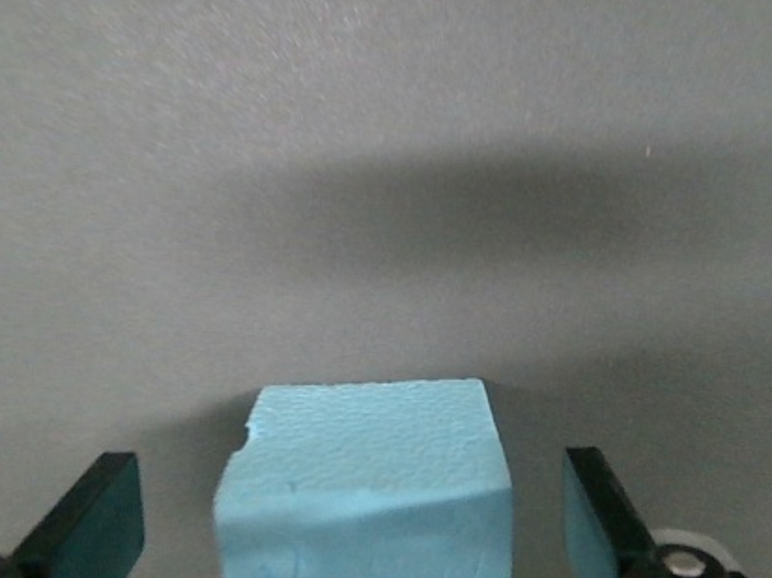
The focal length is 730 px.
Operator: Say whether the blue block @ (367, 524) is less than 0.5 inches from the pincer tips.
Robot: no
